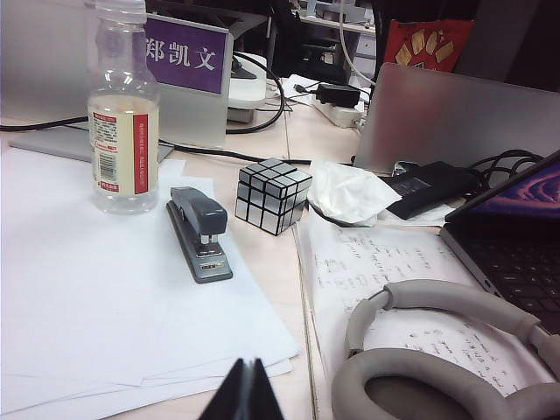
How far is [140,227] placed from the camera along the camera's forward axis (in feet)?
1.301

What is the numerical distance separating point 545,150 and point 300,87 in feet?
1.909

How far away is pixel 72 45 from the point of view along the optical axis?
533 millimetres

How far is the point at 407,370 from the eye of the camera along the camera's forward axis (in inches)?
9.25

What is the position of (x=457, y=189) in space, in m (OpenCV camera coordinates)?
(0.241, -0.027, 0.559)

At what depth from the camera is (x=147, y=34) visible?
1.713ft

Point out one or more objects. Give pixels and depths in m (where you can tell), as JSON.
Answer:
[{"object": "mirror cube", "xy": [273, 194]}, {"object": "laptop", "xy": [516, 236], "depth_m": 0.461}]

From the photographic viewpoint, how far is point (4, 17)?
514 millimetres

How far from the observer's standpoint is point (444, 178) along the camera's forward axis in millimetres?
577

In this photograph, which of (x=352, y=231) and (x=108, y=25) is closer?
(x=108, y=25)

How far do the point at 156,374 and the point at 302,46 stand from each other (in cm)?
344.1

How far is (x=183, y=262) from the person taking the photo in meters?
0.360

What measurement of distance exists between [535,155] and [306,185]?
1.307ft

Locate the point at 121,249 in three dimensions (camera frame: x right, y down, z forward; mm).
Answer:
(-148, 37, 361)

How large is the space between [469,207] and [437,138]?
0.699 ft

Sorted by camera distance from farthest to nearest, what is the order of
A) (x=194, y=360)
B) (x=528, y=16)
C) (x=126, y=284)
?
(x=528, y=16), (x=126, y=284), (x=194, y=360)

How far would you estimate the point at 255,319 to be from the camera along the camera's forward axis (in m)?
0.315

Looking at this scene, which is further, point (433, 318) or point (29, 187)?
point (29, 187)
